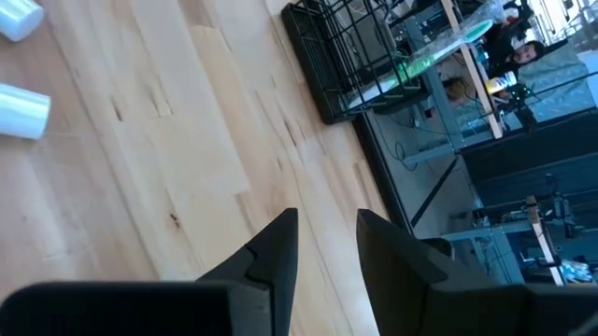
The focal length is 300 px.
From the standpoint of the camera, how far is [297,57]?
372 millimetres

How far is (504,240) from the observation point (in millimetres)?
2851

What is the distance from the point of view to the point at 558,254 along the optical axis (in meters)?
2.71

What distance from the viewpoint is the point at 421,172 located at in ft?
10.61

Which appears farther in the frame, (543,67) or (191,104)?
(543,67)

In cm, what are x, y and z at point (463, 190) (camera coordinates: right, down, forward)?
(232.9, 31.3, 428.5)

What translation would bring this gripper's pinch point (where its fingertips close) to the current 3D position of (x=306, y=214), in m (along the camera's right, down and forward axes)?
(-0.003, 0.026, 0.191)

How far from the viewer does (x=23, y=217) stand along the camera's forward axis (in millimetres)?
142

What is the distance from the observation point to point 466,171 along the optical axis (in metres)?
4.50

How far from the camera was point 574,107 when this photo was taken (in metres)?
3.38

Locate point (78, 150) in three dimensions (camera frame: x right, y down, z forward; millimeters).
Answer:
(-122, -10, 166)

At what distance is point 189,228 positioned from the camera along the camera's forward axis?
20.2cm

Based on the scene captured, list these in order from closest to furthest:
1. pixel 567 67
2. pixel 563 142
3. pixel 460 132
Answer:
1. pixel 460 132
2. pixel 567 67
3. pixel 563 142

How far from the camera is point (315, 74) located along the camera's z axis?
1.206 ft

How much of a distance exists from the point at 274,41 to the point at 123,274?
0.28 m

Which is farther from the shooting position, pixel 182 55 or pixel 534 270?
pixel 534 270

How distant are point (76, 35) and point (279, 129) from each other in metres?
0.17

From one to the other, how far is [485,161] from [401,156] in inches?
86.72

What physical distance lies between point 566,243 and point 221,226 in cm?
379.9

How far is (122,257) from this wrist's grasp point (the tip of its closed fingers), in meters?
0.13

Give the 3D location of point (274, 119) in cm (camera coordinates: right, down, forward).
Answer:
(-2.5, -5.0, 30.4)

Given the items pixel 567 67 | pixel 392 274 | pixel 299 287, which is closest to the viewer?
pixel 392 274

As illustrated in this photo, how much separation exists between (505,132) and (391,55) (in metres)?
2.78

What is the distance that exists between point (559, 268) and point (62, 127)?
3.51 m

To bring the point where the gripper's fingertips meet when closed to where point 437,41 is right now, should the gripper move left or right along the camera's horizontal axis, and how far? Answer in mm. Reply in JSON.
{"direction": "right", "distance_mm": 149}

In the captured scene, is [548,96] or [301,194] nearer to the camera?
[301,194]

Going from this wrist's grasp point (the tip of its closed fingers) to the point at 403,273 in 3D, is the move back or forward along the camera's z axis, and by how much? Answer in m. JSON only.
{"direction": "back", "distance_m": 0.041}
